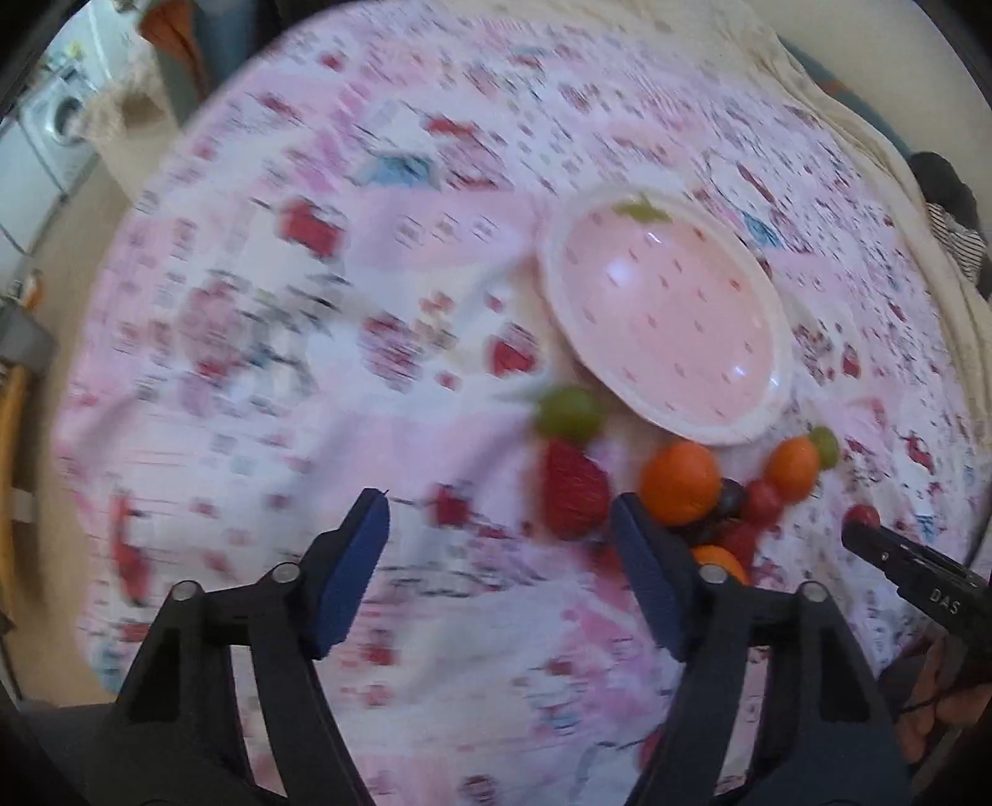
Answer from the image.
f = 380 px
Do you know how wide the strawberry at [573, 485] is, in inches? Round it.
Around 1 inch, I'd say.
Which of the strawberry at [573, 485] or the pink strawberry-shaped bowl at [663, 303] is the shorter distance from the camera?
The nearer one is the strawberry.
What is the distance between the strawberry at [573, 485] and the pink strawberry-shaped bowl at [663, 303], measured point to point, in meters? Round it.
0.15 meters
